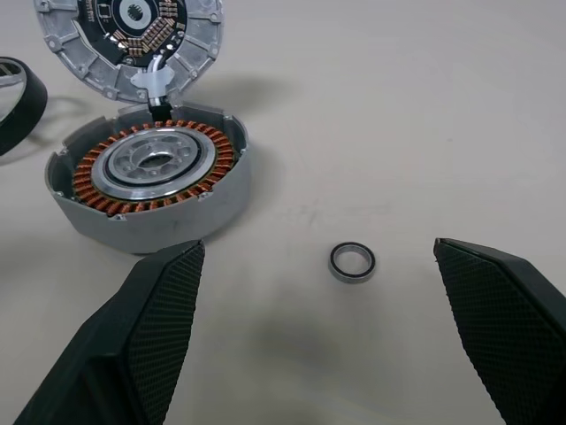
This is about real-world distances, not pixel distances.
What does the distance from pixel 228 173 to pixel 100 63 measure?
105 mm

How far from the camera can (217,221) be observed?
159mm

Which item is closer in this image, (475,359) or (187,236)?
(475,359)

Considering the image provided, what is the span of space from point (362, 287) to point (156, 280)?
9.3cm

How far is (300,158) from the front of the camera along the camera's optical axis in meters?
0.203

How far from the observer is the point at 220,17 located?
189 millimetres

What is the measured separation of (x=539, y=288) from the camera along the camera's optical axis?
0.221ft

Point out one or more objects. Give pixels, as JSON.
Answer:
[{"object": "small metal ring", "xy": [353, 262]}]

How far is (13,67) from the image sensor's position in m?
0.227

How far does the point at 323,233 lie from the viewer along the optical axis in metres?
0.163

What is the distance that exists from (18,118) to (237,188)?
0.494 ft

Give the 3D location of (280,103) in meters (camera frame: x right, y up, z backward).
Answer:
(0.002, 0.077, -0.246)

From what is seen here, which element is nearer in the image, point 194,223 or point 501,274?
point 501,274

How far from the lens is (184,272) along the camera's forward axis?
0.281 ft

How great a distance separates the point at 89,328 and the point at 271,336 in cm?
7.7

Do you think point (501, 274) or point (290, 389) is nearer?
point (501, 274)

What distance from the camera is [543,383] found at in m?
0.062

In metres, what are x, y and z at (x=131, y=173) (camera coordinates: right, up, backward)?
(-0.069, 0.018, -0.163)
